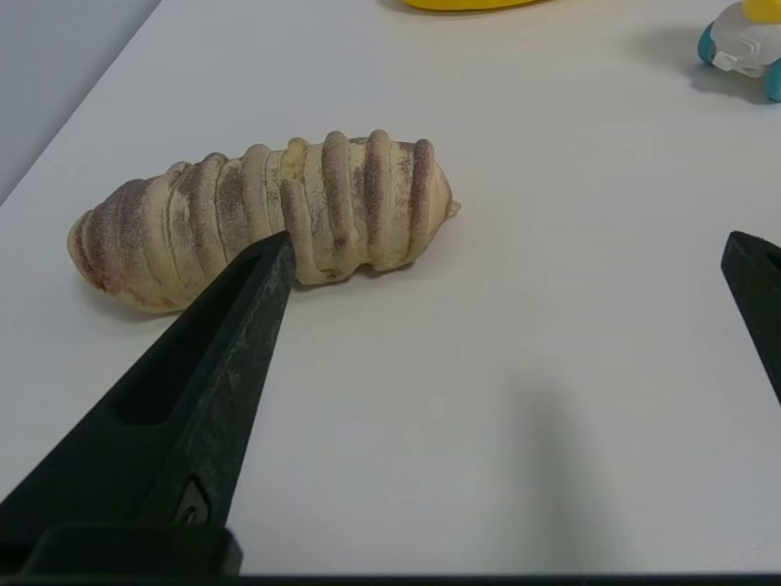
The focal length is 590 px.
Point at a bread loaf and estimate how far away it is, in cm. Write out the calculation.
Location: (357, 193)
Opposite edges: (70, 254), (449, 185)
Size in pixels = √((449 − 70)² + (254 − 185)²) = 385 px
Physical size ≈ 15.2 cm
Distance = focal length × physical size ÷ size in pixels = 590 × 15.2 ÷ 385 = 23.3 cm
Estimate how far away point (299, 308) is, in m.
0.237
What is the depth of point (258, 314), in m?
0.101
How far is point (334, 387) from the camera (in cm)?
20.9
